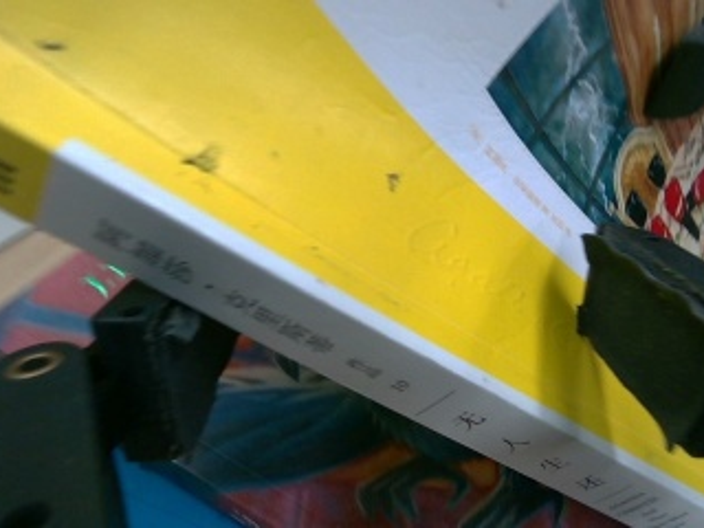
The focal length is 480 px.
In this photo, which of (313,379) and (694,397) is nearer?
(694,397)

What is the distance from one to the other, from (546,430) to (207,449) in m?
0.087

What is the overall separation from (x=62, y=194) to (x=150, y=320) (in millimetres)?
23

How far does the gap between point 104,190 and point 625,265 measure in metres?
0.083

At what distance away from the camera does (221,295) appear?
3.02 inches

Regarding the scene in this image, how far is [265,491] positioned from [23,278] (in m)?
0.157

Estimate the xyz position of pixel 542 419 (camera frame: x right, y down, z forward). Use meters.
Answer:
(0.038, 0.031, 0.093)

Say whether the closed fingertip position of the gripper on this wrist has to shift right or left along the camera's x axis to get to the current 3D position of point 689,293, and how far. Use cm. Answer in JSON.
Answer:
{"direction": "right", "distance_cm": 3.3}

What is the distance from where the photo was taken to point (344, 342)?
0.085 metres

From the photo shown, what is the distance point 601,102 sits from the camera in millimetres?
111

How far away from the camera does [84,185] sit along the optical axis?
7.1cm

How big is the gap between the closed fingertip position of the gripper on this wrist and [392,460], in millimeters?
60

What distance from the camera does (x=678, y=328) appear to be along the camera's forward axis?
0.220 feet

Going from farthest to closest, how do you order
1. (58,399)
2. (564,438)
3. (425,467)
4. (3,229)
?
(3,229) > (425,467) > (564,438) > (58,399)

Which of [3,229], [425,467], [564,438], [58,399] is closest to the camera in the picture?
[58,399]

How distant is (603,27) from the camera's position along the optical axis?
10.4 cm

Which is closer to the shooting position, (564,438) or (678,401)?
(678,401)

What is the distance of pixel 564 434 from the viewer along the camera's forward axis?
0.310 feet

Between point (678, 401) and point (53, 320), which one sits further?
point (53, 320)

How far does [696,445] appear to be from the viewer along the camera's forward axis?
0.214 feet

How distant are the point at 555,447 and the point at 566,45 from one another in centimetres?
9.0

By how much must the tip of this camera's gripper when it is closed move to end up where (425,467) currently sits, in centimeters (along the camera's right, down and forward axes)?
(0.5, 5.6, 2.5)

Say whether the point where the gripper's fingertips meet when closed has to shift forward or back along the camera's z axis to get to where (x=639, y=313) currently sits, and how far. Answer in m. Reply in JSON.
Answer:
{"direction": "back", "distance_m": 0.035}

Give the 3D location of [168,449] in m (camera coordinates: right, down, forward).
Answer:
(-0.028, 0.028, 0.075)

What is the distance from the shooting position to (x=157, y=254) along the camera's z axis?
7.5 cm

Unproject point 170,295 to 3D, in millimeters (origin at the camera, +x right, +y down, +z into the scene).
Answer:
(-28, 5, 75)
